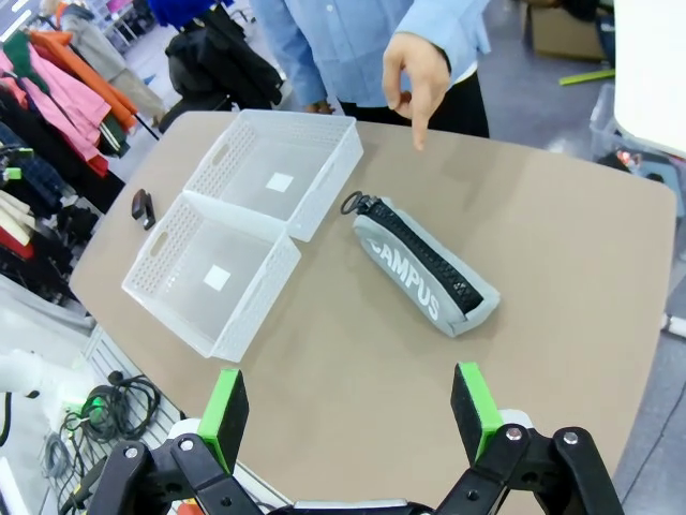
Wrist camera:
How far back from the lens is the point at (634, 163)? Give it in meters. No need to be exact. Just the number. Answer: 0.91
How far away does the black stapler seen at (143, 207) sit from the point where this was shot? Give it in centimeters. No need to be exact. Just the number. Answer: 80
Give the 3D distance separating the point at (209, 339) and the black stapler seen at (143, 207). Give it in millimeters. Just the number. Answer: 401
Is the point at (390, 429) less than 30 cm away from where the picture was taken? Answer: no
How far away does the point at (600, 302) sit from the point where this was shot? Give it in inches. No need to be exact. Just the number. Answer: 16
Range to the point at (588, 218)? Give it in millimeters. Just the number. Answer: 451
